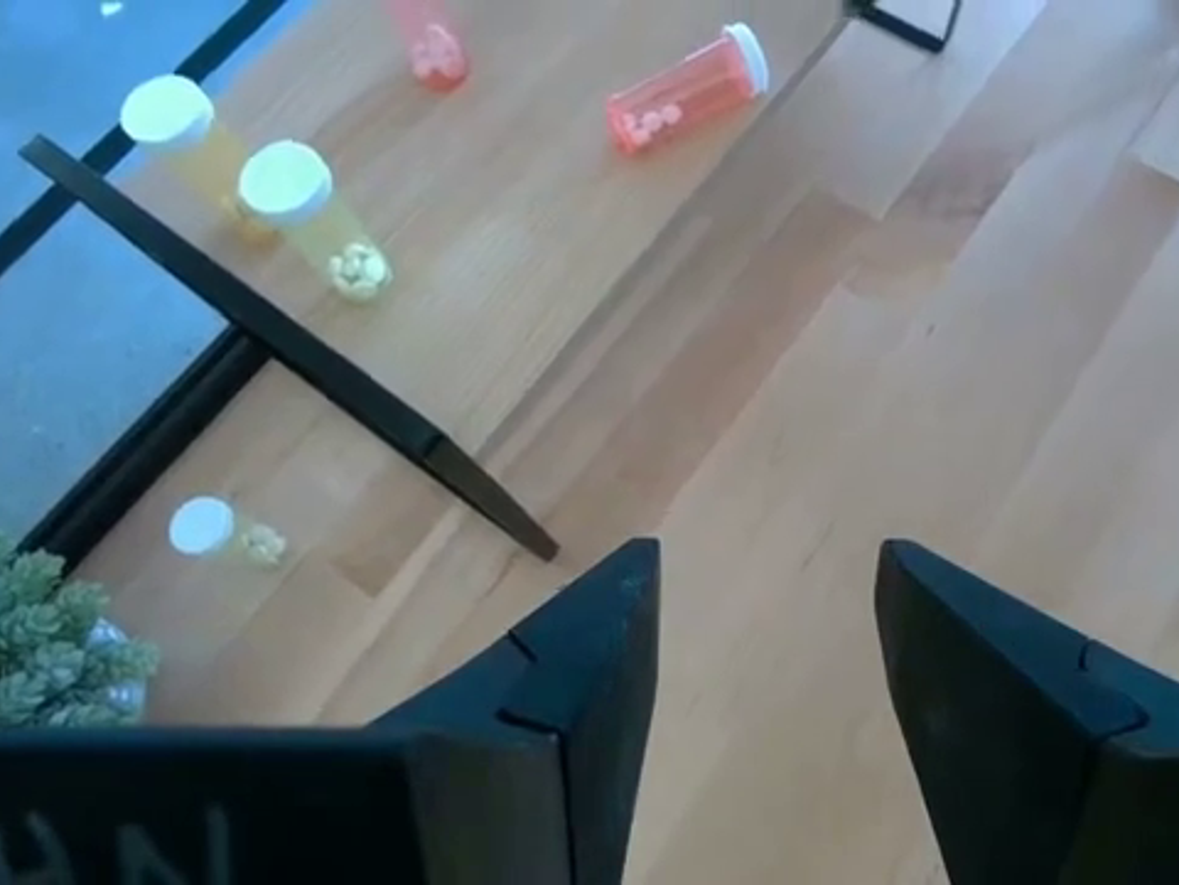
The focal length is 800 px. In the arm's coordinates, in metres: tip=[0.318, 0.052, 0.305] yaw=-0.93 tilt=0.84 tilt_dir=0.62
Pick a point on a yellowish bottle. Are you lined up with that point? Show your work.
Yellowish bottle: at (288, 195)
Where the gripper would land if lowered vertically: (701, 787)
Gap right in the picture ≈ -0.134 m
Gap up in the picture ≈ 0.148 m
Picture right, in the arm's axes = (cos(yaw), sin(yaw)) = (cos(-0.93), sin(-0.93)) = (0.598, -0.802)
Picture up, in the arm's axes = (-sin(yaw), cos(yaw)) = (0.802, 0.598)
Move = gap right × picture right + gap up × picture up = -0.134 × (0.598, -0.802) + 0.148 × (0.802, 0.598) = (0.039, 0.196) m
Target = tip + move = (0.318, 0.052) + (0.039, 0.196) = (0.357, 0.248) m
Distance to move = √(0.039² + 0.196²) = 0.200 m
Lined up (within 0.02 m)? 0.200 ≥ 0.02, so no
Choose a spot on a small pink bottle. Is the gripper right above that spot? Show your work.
Small pink bottle: at (715, 82)
Where the gripper would land if lowered vertically: (701, 787)
Gap right in the picture ≈ 0.000 m
Gap up in the picture ≈ 0.239 m
Picture right, in the arm's axes = (cos(yaw), sin(yaw)) = (cos(-0.93), sin(-0.93)) = (0.598, -0.802)
Picture up, in the arm's axes = (-sin(yaw), cos(yaw)) = (0.802, 0.598)
Move = gap right × picture right + gap up × picture up = 0.000 × (0.598, -0.802) + 0.239 × (0.802, 0.598) = (0.192, 0.143) m
Target = tip + move = (0.318, 0.052) + (0.192, 0.143) = (0.510, 0.195) m
Distance to move = √(0.192² + 0.143²) = 0.239 m
Lined up (within 0.02 m)? 0.239 ≥ 0.02, so no
